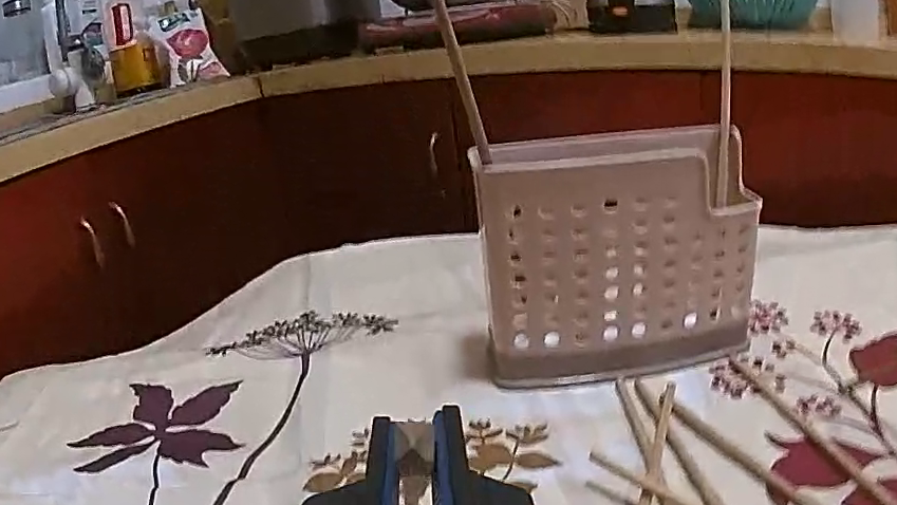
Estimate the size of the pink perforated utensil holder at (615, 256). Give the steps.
Actual size ≈ 16.0 cm
Edge pixels: (610, 133), (632, 374)
Apparent size = √((632 − 610)² + (374 − 133)²) = 242 px
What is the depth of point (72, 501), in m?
0.34
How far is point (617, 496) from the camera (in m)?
0.31
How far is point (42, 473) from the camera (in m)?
0.37
